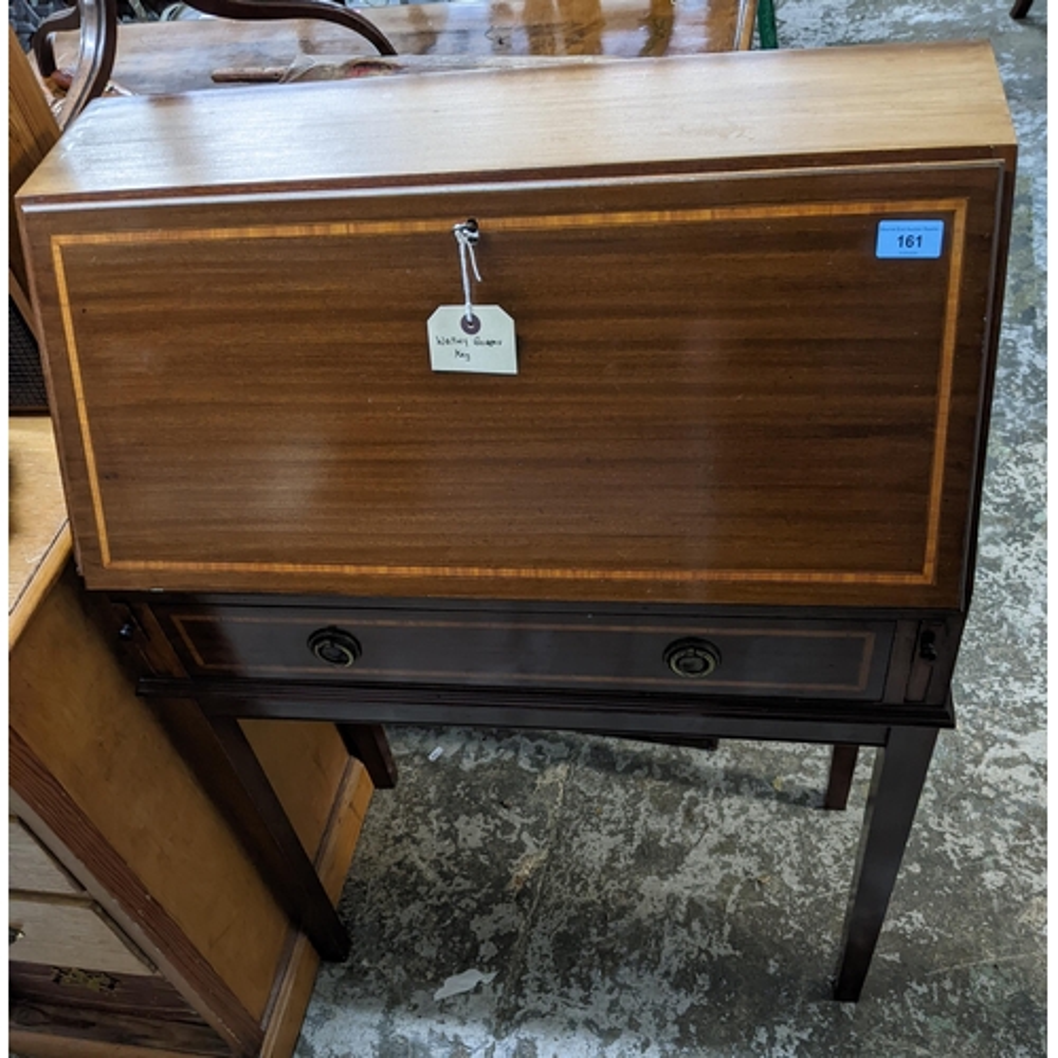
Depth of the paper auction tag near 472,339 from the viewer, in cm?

Approximately 123.9 centimetres

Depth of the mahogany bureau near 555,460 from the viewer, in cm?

Approximately 127.7 centimetres

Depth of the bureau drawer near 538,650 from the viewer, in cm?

Approximately 139.7 centimetres

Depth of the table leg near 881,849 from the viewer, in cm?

Approximately 155.4 centimetres

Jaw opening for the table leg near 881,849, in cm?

Approximately 4.2 centimetres

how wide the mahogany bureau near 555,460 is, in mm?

Approximately 741 millimetres

